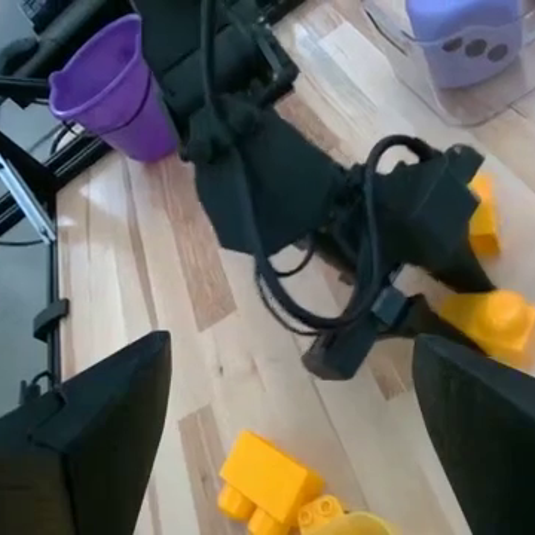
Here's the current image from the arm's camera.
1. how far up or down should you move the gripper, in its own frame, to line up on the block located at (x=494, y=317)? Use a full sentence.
The up/down move of the end effector in its own frame that lines it up with the block located at (x=494, y=317) is 7.4 centimeters down.
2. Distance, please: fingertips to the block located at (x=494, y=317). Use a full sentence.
The gap from the gripper tips to the block located at (x=494, y=317) is around 23.1 centimeters.
